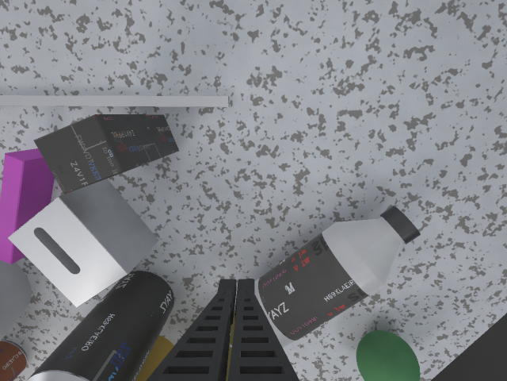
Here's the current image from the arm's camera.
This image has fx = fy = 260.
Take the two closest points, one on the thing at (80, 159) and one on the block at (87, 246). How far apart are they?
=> 4 cm
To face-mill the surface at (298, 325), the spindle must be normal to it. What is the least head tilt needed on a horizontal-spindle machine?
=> 84°
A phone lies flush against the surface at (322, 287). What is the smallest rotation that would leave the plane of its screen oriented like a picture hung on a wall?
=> 68°
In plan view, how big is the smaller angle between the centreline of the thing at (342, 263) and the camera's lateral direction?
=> 42°
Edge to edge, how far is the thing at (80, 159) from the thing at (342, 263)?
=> 14 cm
